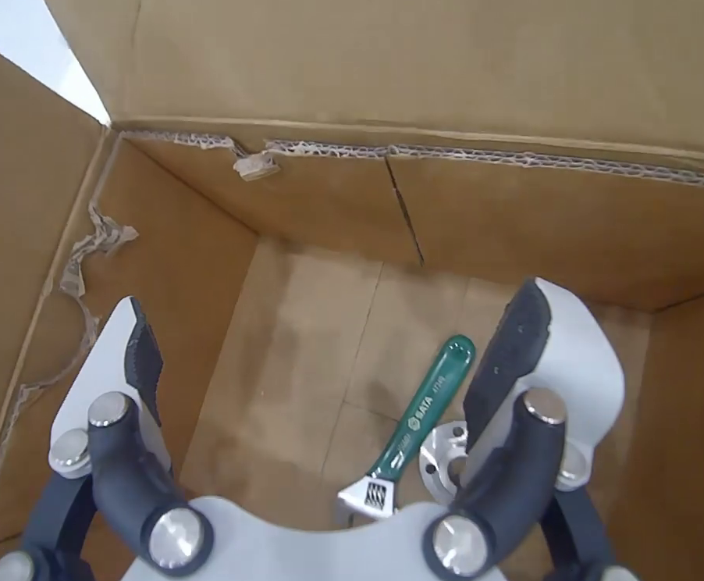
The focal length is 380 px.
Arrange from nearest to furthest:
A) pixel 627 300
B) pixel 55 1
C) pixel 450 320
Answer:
pixel 55 1
pixel 627 300
pixel 450 320

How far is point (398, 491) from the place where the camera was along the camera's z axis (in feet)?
0.818

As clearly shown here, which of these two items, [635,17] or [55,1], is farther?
[55,1]

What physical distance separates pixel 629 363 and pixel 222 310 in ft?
0.936

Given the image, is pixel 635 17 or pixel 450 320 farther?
pixel 450 320

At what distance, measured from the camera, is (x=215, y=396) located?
0.999 ft

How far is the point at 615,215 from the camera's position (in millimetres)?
136

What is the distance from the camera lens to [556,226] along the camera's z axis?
156 mm

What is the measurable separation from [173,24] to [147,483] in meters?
0.139

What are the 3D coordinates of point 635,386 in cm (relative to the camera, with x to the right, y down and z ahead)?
(16.7, 5.7, 22.3)

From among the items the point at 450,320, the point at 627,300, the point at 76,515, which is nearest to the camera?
the point at 76,515

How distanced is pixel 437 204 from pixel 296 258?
6.51 inches

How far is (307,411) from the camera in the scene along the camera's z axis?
10.98 inches

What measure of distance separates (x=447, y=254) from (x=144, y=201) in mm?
184

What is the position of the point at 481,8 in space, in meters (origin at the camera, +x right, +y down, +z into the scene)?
(0.030, -0.066, 0.085)

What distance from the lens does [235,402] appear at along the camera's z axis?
0.298 meters

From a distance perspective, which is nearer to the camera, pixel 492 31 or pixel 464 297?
pixel 492 31

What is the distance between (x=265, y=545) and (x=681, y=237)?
167mm

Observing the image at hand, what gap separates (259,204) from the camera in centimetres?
23.6

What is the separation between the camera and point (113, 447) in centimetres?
7.0

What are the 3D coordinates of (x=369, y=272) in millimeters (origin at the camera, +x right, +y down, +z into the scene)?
(11, -13, 287)

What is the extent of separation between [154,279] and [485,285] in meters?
0.221

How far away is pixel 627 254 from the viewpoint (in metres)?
0.162
